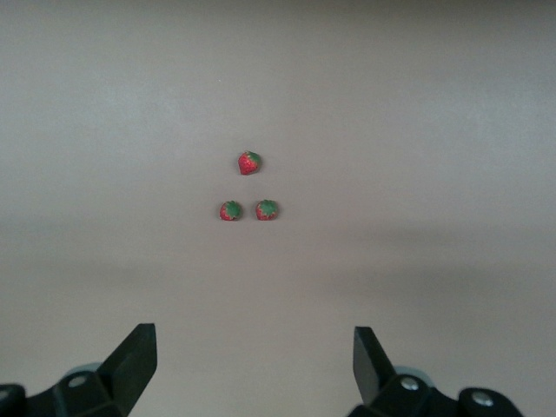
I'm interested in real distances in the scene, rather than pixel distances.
The straight-line distance between the spot at 267,210 and the spot at 216,334 is 25 cm.
The segment joining the spot at 152,261 and the spot at 91,240 has a length of 11 cm.
The spot at 29,375 lies at roughly 62 cm from the camera.
